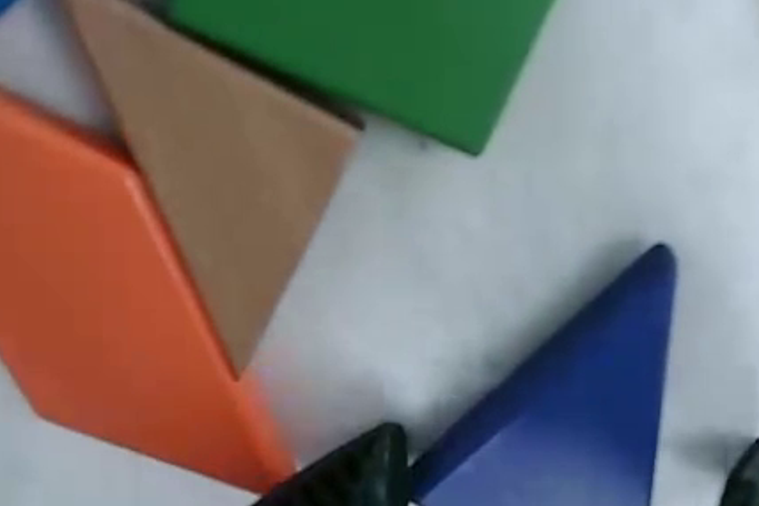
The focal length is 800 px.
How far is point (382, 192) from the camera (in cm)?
10.5
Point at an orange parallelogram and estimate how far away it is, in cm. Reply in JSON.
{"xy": [39, 219], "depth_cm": 9.6}
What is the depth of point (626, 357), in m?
0.11
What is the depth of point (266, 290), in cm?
9.8
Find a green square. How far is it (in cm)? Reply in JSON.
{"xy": [414, 29], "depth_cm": 8.5}
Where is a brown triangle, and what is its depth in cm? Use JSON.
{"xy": [240, 160], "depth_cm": 9.0}
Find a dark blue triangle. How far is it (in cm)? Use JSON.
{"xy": [539, 476], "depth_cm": 11.6}
